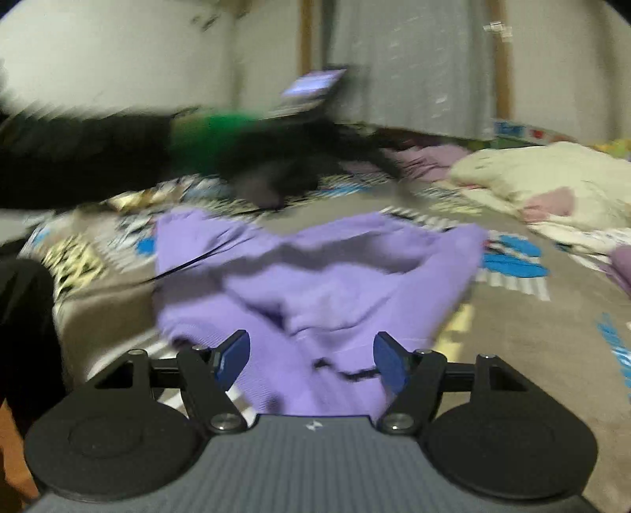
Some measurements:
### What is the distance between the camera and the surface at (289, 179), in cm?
26.4 centimetres

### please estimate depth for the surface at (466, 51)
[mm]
1145 millimetres

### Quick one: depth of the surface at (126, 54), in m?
1.380 metres

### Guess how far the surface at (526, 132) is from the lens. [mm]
1206 millimetres

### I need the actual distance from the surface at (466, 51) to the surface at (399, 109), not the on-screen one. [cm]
58.9 centimetres

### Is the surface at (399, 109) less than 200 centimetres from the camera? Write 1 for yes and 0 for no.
1

